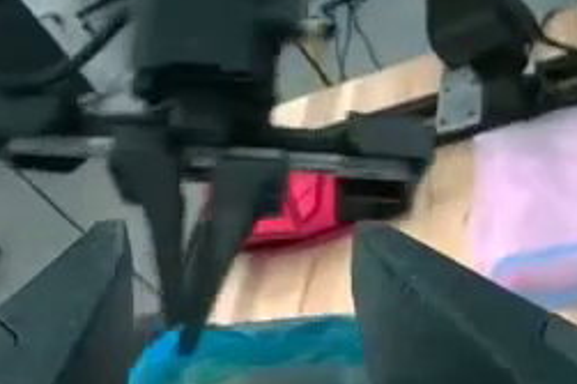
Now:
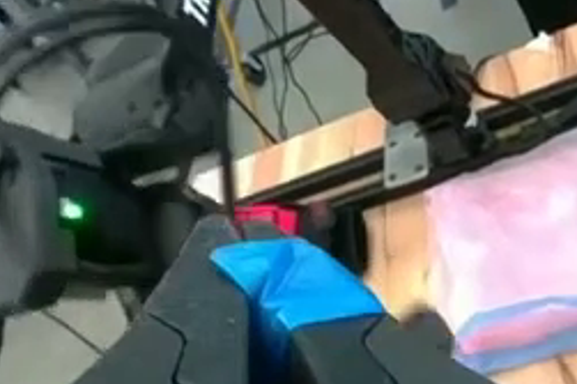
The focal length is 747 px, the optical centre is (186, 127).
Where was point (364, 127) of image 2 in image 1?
[421, 73]
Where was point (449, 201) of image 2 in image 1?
[498, 147]
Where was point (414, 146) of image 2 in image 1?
[469, 92]
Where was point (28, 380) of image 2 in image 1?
hidden
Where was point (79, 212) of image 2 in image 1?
moved
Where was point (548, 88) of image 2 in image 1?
out of view
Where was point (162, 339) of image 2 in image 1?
on the gripper
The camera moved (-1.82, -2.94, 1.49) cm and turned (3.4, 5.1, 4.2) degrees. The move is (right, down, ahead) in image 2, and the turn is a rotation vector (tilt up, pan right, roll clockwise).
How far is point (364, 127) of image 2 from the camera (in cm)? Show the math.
Same point in image 1: (421, 73)
Lens distortion: small
Corrected for the turn = (421, 73) rotated by (-3.4, -5.1, -4.2) degrees = (346, 104)
Shift in y = 104 - 127 = -23 px
Pixels from centre = 104 - 127 = -23 px
Depth = (focal length · move down - pixels from centre · move ahead) / shift = (747 · (-2.94) - (-23) · 1.49) / (-23) = (-2196.18 - (-34.27)) / (-23) = -2161.91 / (-23) = 94.0 cm
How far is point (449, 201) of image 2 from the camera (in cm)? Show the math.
Same point in image 1: (498, 147)
Lens distortion: small
Corrected for the turn = (498, 147) rotated by (-3.4, -5.1, -4.2) degrees = (425, 170)
Shift in y = 170 - 201 = -31 px
Pixels from centre = 170 - 127 = 43 px
Depth = (focal length · move down - pixels from centre · move ahead) / shift = (747 · (-2.94) - 43 · 1.49) / (-31) = (-2196.18 - 64.07) / (-31) = -2260.25 / (-31) = 72.9 cm
